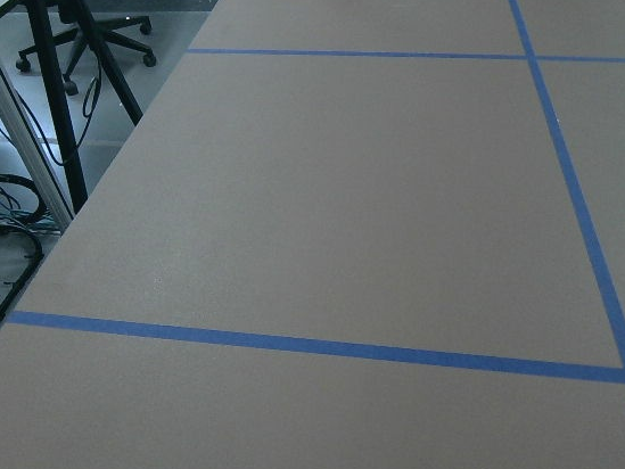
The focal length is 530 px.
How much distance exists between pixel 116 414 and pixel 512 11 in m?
0.655

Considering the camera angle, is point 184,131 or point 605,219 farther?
point 184,131

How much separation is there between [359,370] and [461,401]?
6.2 cm

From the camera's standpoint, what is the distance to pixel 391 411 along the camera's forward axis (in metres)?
0.304

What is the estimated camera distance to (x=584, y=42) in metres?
0.612

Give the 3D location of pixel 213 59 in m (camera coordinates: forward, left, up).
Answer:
(0.626, 0.117, 0.206)

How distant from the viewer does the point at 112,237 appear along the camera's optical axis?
419 millimetres

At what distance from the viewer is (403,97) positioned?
0.547 metres

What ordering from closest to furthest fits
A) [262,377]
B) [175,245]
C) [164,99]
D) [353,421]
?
[353,421] → [262,377] → [175,245] → [164,99]

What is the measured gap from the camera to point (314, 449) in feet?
0.952

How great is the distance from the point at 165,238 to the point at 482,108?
32.9 centimetres

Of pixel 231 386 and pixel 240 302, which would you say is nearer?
pixel 231 386

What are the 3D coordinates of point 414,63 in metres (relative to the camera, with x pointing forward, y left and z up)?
(0.597, -0.115, 0.192)

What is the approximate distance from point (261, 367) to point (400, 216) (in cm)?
16.7

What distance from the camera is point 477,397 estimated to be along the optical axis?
1.008 feet

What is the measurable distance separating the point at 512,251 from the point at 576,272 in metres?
0.044

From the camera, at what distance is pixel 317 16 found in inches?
27.46

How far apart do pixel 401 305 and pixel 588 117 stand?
29.6cm

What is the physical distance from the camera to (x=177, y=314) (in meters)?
0.361

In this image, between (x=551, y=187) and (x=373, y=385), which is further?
(x=551, y=187)

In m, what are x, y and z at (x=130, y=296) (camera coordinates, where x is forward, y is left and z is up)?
(0.374, 0.129, -0.044)

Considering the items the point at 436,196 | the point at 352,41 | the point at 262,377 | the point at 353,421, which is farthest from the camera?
the point at 352,41

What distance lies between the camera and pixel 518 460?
281 mm
